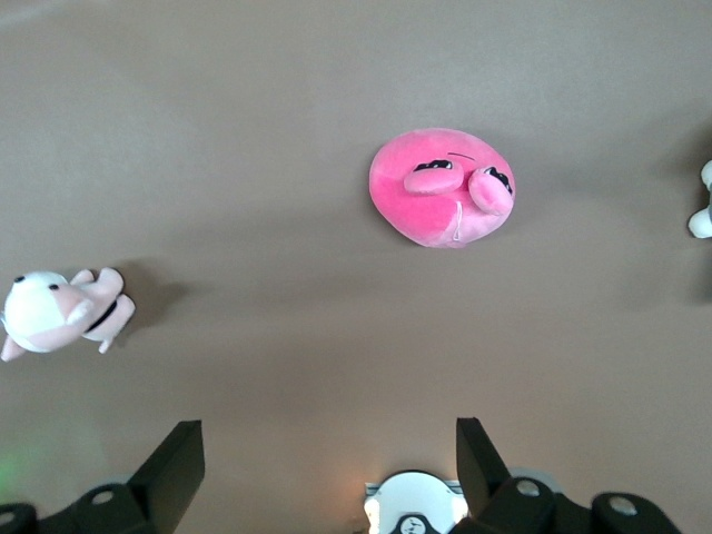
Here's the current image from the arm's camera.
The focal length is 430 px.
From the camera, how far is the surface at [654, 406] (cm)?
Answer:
70.3
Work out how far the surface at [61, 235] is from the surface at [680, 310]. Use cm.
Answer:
100.4
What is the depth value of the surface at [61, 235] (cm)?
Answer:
72.0
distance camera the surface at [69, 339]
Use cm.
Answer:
63.0
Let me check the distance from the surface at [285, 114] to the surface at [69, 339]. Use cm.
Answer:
46.1
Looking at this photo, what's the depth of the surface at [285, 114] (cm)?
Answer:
63.1
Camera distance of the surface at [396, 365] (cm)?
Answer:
72.7
